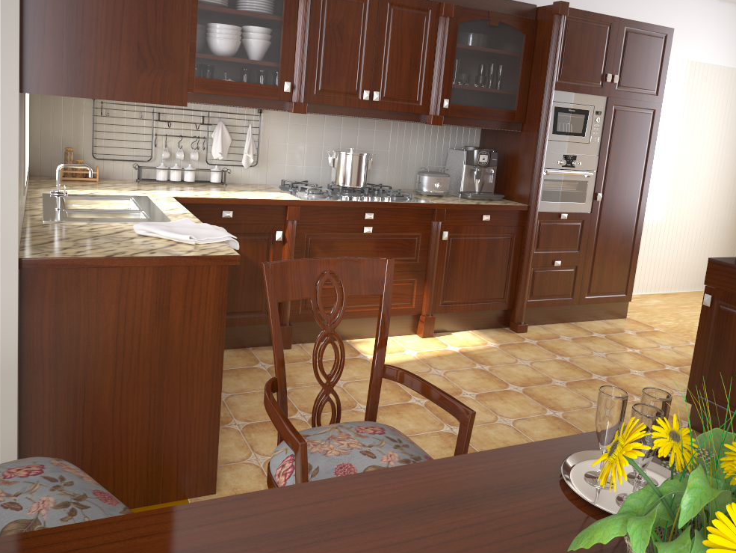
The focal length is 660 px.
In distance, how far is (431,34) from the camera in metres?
3.66

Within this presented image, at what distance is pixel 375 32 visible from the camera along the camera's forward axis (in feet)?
11.5

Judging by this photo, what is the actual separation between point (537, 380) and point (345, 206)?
1.36m

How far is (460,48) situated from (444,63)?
16 cm

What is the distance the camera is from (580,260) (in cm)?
444

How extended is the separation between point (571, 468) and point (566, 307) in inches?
142

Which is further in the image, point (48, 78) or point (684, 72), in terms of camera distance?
point (684, 72)

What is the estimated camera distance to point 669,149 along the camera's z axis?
17.6 ft

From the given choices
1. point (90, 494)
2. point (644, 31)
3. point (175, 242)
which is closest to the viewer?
point (90, 494)

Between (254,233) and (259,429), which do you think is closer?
(259,429)

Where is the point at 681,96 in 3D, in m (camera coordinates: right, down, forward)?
(2.55, -1.46, 5.28)

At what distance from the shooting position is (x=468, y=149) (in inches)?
166

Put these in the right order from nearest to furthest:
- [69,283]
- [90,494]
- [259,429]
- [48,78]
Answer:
[90,494] < [48,78] < [69,283] < [259,429]

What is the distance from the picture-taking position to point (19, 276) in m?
1.88

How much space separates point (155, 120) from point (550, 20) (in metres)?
2.37

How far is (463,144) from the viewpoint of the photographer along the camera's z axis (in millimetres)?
4483

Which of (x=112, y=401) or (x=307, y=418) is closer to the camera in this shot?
(x=112, y=401)

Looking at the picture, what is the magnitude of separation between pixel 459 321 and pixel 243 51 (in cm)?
206

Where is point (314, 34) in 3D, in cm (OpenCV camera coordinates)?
(-28, -126, 337)

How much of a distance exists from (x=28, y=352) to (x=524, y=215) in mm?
3031

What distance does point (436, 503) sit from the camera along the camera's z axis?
0.95m

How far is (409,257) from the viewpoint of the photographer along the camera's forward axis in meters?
3.84

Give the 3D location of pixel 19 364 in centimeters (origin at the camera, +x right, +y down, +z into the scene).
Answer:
(-98, 24, 188)
